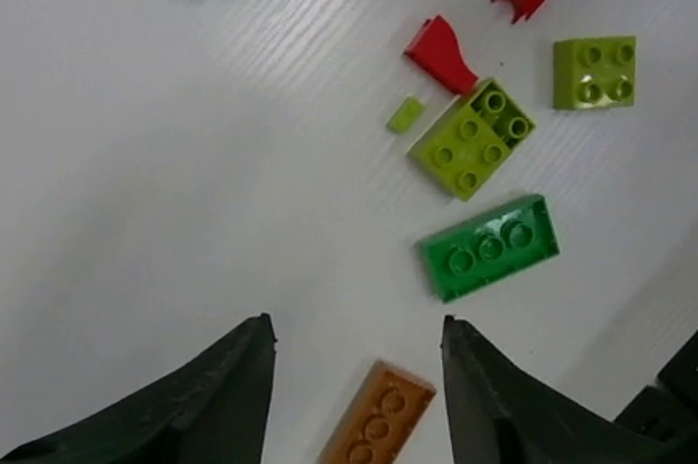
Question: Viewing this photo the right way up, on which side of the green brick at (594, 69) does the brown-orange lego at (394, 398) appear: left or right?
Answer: left

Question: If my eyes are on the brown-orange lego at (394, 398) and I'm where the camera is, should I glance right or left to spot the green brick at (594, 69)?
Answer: right

